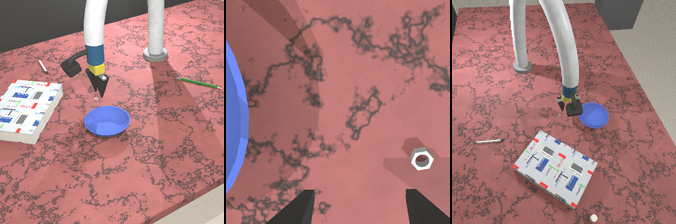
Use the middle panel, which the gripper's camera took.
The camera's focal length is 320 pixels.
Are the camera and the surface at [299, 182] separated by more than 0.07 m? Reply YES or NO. YES
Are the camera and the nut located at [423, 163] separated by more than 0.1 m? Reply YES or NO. YES
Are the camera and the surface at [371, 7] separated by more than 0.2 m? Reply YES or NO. NO
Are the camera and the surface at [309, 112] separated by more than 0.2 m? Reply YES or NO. NO
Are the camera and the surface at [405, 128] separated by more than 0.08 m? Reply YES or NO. YES
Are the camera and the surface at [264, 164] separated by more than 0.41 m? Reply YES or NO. NO
